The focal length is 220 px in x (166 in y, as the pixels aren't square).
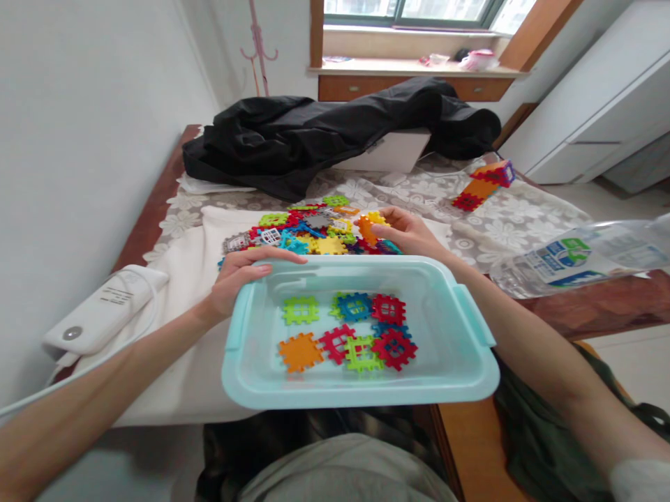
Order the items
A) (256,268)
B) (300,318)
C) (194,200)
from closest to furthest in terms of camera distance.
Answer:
(256,268)
(300,318)
(194,200)

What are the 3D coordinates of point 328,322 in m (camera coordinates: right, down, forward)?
(-0.010, 0.139, 0.329)

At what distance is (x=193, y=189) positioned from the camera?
0.496 meters

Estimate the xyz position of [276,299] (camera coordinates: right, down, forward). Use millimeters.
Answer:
(-89, 98, 336)

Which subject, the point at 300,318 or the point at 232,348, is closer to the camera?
the point at 232,348

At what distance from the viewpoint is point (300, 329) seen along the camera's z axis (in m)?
0.320

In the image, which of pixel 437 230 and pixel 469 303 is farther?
pixel 437 230

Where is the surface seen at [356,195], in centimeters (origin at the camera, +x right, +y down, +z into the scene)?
(5.1, -18.0, 53.7)

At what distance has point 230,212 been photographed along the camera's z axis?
0.421 m

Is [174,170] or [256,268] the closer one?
[256,268]

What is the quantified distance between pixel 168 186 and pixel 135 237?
200 millimetres

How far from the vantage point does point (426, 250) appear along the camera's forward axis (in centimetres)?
31.4

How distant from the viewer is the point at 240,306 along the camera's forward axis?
0.220 m

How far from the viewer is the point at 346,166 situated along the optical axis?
0.613 meters

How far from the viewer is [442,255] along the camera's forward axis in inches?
12.44

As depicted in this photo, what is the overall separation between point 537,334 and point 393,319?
164mm

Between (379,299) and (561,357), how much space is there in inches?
8.43

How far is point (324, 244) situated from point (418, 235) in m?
0.146

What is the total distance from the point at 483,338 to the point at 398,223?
214mm

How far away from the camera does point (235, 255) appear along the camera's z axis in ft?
0.823

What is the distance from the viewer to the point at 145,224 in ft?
1.401

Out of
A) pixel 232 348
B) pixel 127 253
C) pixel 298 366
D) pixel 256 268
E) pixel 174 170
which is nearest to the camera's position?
pixel 232 348

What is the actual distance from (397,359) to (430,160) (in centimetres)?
70.1
